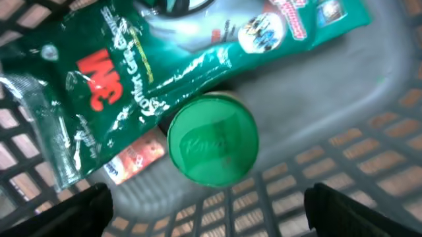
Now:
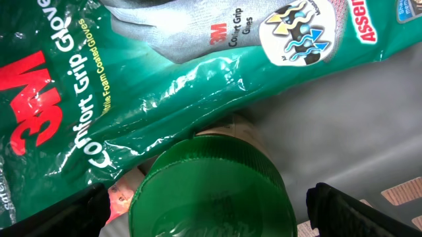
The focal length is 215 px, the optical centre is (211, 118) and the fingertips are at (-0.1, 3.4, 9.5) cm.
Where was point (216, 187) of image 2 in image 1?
[215, 115]
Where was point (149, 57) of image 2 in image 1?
[174, 50]
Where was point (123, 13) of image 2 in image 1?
[158, 25]
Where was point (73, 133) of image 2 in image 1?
[132, 95]
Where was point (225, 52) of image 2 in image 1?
[219, 46]
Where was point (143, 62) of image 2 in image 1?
[171, 53]
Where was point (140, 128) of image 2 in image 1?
[172, 90]
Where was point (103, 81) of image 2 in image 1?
[146, 65]
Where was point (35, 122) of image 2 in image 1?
[104, 91]
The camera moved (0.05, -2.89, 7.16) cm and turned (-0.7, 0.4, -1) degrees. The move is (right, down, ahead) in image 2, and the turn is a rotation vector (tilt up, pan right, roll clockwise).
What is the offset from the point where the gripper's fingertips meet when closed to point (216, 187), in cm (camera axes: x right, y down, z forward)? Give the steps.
Same point in image 1: (215, 115)
Lens distortion: small
With the camera's turn undone = (215, 115) rotated by (0.7, -0.4, 1) degrees = (214, 112)
Shift in y = 112 - 187 = -75 px
Pixels from centre = 112 - 118 = -6 px
Depth = (focal length * move down - pixels from centre * move ahead) / shift = (215 * (-2.89) - (-6) * 7.16) / (-75) = (-621.35 - (-42.96)) / (-75) = -578.39 / (-75) = 7.7 cm
Right of the camera = (x - centre x) * depth / focal length = (216 - 211) * 7.7 / 215 = 0.2 cm
Down from the camera = (y - centre y) * depth / focal length = (187 - 118) * 7.7 / 215 = 2.5 cm
Offset = (right, down, depth) - fingertips = (0.2, 2.5, 7.7) - (-0.1, 3.4, 9.5) = (0.3, -0.9, -1.8) cm
Between the fingers? maybe
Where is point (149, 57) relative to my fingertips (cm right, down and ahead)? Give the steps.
Same point in image 1: (174, 50)
Lens distortion: small
With the camera's turn undone = (174, 50) rotated by (0.7, -0.4, 1) degrees = (174, 46)
Shift in x = 174 - 149 = 25 px
Pixels from centre = 174 - 211 = -37 px
Depth = (focal length * move right - pixels from centre * move ahead) / shift = (215 * 0.05 - (-37) * 7.16) / 25 = (10.75 - (-264.92)) / 25 = 275.67 / 25 = 11.0 cm
Right of the camera = (x - centre x) * depth / focal length = (149 - 211) * 11.0 / 215 = -3.2 cm
Down from the camera = (y - centre y) * depth / focal length = (57 - 118) * 11.0 / 215 = -3.1 cm
Offset = (right, down, depth) - fingertips = (-3.2, -3.1, 11.0) - (-0.1, 3.4, 9.5) = (-3.1, -6.5, 1.5) cm
Between the fingers? no
